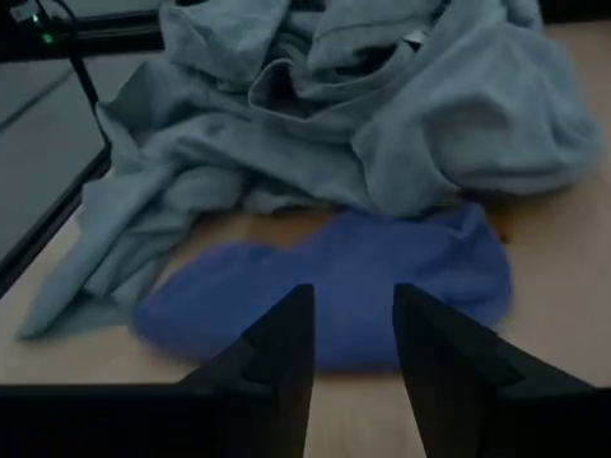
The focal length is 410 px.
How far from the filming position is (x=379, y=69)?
0.164 metres

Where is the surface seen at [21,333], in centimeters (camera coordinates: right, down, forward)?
(-13.1, 4.8, 19.0)

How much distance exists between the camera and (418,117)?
0.157 meters

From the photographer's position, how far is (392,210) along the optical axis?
18.1 cm

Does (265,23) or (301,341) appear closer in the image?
(301,341)

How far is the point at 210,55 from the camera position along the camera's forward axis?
0.200m

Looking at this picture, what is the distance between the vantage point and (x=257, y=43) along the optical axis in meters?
0.189

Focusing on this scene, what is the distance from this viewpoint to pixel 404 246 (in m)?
0.171

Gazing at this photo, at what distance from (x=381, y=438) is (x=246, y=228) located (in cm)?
12.2

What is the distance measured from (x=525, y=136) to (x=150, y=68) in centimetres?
18.9

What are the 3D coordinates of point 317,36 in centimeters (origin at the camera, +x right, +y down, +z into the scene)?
(0.5, -8.2, 17.4)

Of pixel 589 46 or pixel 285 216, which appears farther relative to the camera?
pixel 589 46

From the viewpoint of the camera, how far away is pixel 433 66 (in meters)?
0.158

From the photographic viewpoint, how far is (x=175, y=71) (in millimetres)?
217

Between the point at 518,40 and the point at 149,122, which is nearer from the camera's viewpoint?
the point at 518,40

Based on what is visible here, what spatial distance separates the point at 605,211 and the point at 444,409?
173mm

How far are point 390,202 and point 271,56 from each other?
0.088 metres
